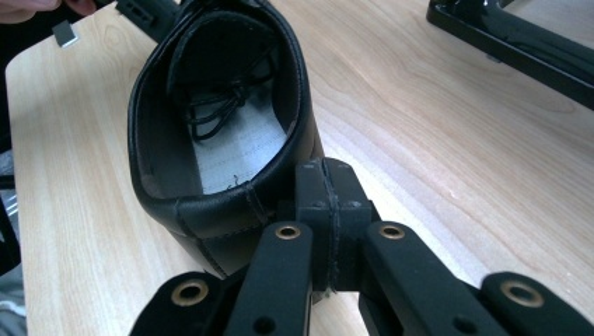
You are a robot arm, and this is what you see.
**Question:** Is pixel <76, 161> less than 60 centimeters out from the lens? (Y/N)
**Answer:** Y

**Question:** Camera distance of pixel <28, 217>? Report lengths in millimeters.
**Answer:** Roughly 231 millimeters from the viewpoint.

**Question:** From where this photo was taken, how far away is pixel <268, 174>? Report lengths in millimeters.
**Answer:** Pixel <268, 174> sits about 94 millimeters away.

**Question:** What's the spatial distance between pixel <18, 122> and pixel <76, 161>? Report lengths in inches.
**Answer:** Looks like 4.1 inches.

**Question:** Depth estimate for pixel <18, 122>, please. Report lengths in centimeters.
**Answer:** I'd estimate 29.3 centimeters.

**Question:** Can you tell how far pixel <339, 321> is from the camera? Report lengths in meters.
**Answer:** The camera is 0.154 meters from pixel <339, 321>.

